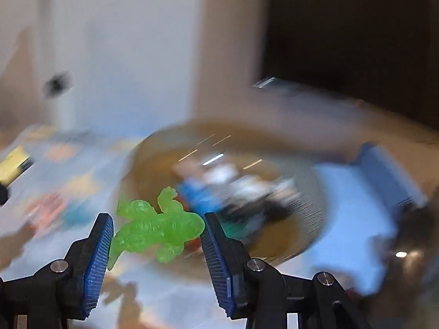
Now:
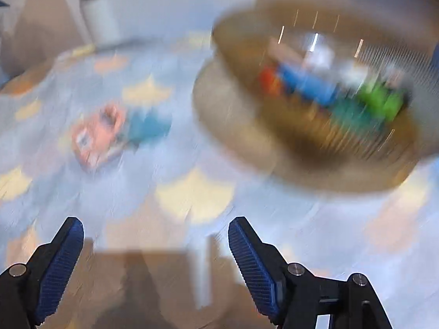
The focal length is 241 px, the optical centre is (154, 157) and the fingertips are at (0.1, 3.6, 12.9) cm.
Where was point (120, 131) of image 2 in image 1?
[59, 214]
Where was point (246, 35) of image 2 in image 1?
[169, 146]
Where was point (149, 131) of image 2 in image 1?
[79, 217]
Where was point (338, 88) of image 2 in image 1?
[229, 199]
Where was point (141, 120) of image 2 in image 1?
[75, 208]
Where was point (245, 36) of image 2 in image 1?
[169, 147]
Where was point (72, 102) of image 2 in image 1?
[28, 178]
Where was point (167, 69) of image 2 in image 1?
[103, 167]
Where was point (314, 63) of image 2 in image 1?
[212, 178]
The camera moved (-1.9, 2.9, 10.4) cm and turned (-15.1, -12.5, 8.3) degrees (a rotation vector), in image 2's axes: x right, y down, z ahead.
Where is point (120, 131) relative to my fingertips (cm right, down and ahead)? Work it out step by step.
Same point in image 1: (59, 214)
Lens distortion: too large to triangulate
Depth: about 20.7 cm
Right of the camera = (x - centre x) * depth / focal length = (120 - 154) * 20.7 / 241 = -2.9 cm
Down from the camera = (y - centre y) * depth / focal length = (131 - 157) * 20.7 / 241 = -2.2 cm
From the fingertips = (right, down, depth) - fingertips = (-2.9, -2.2, 20.7) - (0.1, 3.6, 12.9) = (-3.0, -5.8, 7.8) cm
If I closed now, would that point be between the fingertips? no
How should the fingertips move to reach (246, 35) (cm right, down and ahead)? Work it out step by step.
Same point in image 1: (169, 146)
Lens distortion: too large to triangulate
Depth: about 23.3 cm
Right of the camera: about 10.4 cm
Down from the camera: about -13.7 cm
From the fingertips = (right, down, depth) - fingertips = (10.4, -13.7, 23.3) - (0.1, 3.6, 12.9) = (10.3, -17.3, 10.4) cm
If I closed now, would that point be between the fingertips? no
